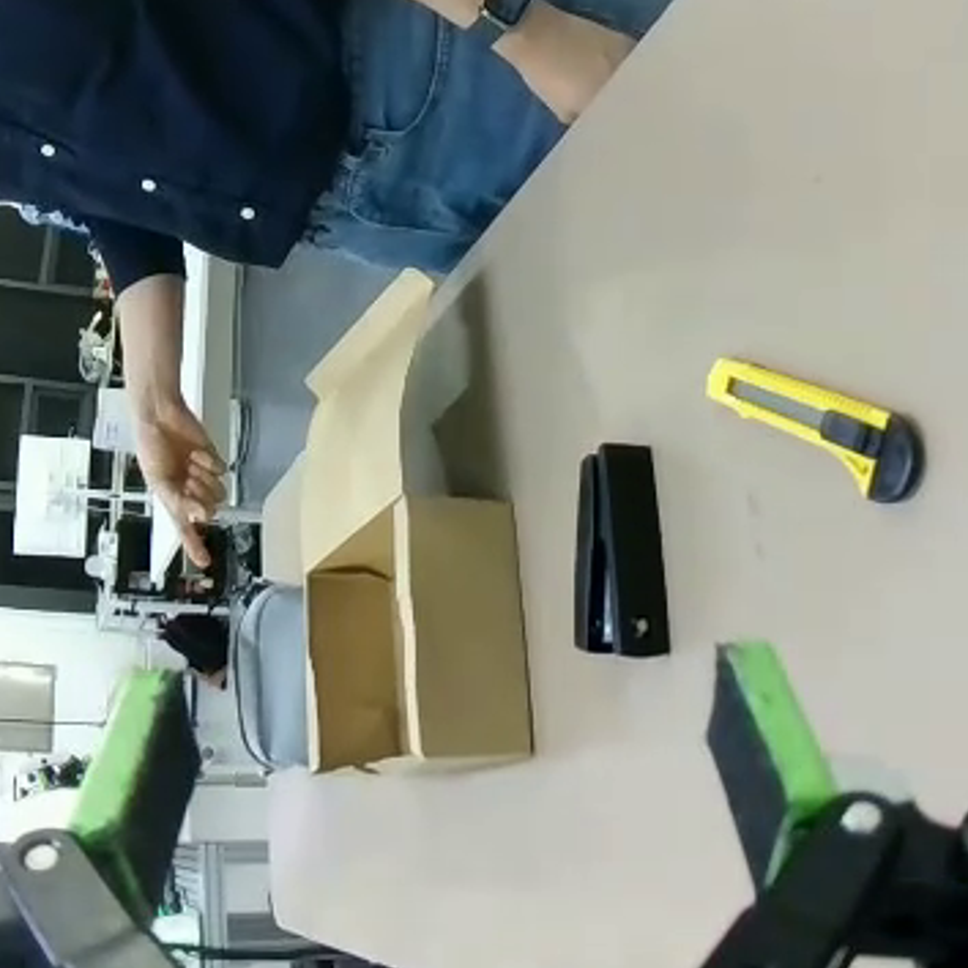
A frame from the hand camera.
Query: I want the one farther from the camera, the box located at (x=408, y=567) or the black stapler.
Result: the box
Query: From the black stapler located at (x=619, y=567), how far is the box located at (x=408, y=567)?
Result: 0.172 m
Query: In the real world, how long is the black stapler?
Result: 0.118 m
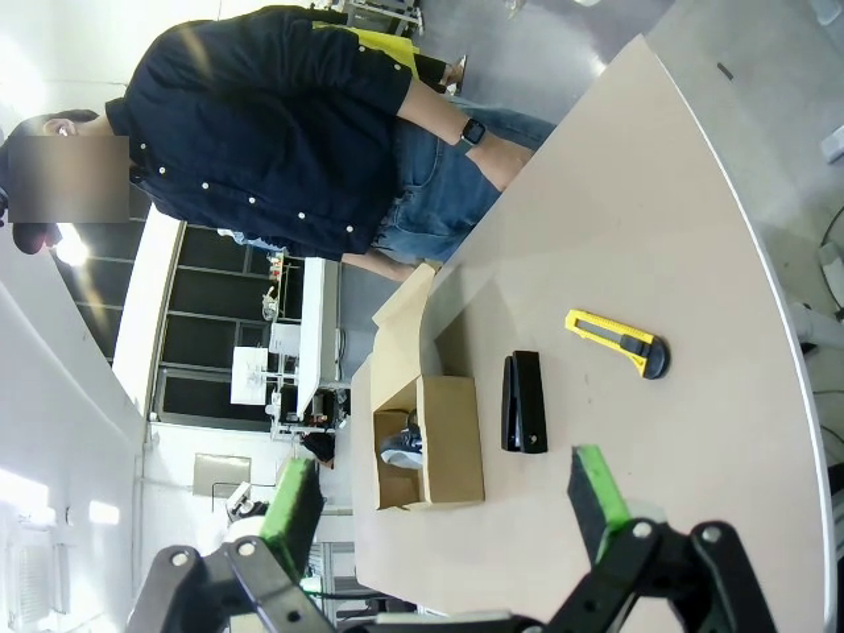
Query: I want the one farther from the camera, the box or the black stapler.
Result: the box
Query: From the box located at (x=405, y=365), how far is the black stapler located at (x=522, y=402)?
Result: 0.251 m
